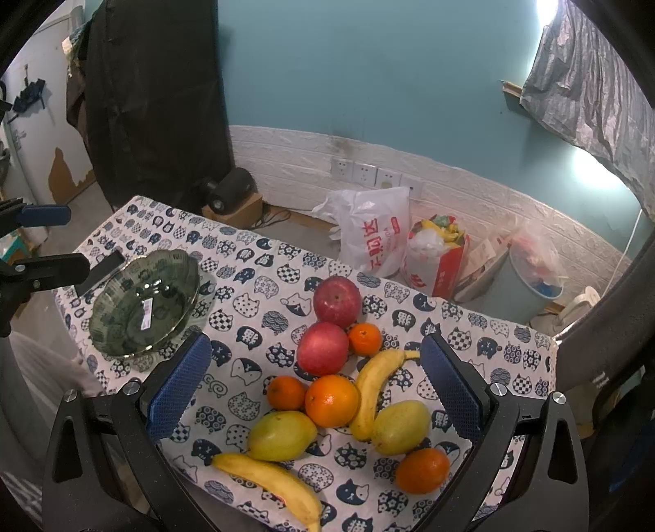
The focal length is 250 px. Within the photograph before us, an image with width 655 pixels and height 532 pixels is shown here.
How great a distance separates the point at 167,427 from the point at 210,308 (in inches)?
13.18

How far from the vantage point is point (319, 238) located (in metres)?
1.059

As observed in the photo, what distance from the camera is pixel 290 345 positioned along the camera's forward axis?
355mm

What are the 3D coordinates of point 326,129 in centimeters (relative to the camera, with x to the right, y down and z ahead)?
(3.2, -47.8, 79.7)

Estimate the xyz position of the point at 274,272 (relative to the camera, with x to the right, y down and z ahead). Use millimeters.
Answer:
(-71, 13, 428)

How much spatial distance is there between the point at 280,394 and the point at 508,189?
0.838m

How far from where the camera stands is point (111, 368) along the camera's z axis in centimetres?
28.8

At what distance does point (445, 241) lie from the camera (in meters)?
0.673

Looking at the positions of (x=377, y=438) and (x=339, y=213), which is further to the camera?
(x=339, y=213)

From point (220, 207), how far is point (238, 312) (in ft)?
2.406

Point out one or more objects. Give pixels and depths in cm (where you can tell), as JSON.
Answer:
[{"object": "green glass bowl", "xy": [143, 303]}, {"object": "bench", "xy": [262, 282], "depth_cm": 40.8}]

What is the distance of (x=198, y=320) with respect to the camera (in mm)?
365

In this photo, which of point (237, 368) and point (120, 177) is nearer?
point (237, 368)

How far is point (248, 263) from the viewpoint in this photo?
17.52 inches

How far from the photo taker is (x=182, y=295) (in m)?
0.418

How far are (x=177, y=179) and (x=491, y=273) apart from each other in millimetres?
1201

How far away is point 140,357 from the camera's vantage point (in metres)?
0.319
